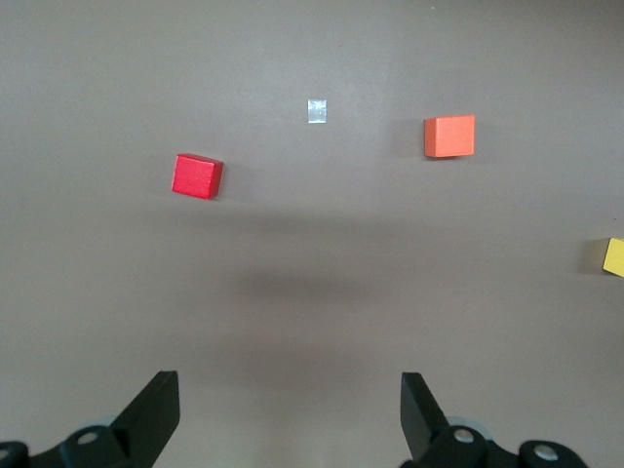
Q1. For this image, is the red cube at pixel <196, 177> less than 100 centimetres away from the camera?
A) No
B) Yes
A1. B

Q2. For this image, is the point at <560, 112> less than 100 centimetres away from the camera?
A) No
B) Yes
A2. B

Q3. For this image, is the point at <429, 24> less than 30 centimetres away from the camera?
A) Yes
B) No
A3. B

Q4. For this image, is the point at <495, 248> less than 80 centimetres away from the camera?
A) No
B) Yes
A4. B

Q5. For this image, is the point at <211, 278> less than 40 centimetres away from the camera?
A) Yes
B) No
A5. B

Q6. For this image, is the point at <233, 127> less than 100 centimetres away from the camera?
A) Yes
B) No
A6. A

